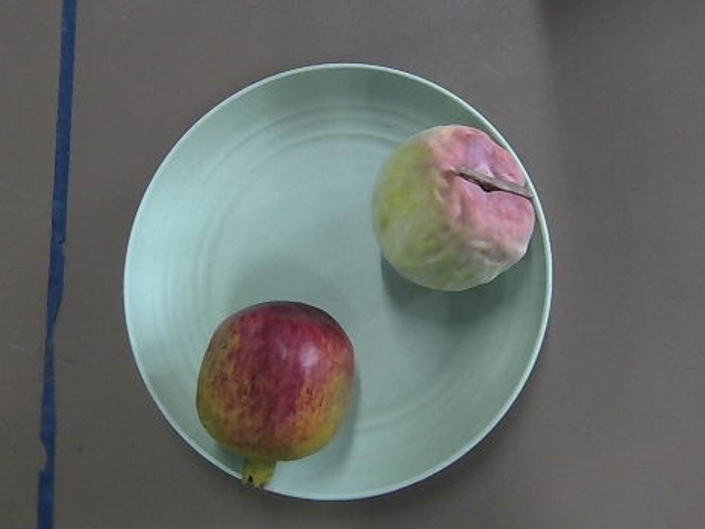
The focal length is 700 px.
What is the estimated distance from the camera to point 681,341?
0.36m

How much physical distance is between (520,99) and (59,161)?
0.28m

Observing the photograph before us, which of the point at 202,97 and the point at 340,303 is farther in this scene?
the point at 202,97

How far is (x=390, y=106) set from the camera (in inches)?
15.29

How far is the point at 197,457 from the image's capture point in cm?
40.1

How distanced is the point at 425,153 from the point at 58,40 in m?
0.28

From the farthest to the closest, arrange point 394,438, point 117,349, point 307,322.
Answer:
point 117,349, point 394,438, point 307,322

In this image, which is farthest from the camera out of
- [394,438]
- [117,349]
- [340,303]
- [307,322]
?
[117,349]

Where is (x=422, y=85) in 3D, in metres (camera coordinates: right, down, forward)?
(0.037, -0.096, 0.371)

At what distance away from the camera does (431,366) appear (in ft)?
1.22

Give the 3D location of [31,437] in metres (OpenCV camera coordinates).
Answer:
(-0.189, 0.101, 0.423)

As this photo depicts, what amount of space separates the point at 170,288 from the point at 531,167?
0.21 meters

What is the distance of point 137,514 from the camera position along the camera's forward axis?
1.325ft

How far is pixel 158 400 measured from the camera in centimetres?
37.8

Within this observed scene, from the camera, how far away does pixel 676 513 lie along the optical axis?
0.35m

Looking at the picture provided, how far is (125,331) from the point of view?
0.42 m

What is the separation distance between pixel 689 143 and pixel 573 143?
0.06 metres

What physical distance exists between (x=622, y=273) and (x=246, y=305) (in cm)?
20.6

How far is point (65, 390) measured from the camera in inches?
16.64

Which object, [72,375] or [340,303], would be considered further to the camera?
[72,375]

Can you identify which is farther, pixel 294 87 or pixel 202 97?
pixel 202 97

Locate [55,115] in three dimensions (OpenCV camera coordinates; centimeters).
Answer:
(-18.8, -9.4, 44.8)

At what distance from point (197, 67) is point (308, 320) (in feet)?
0.63
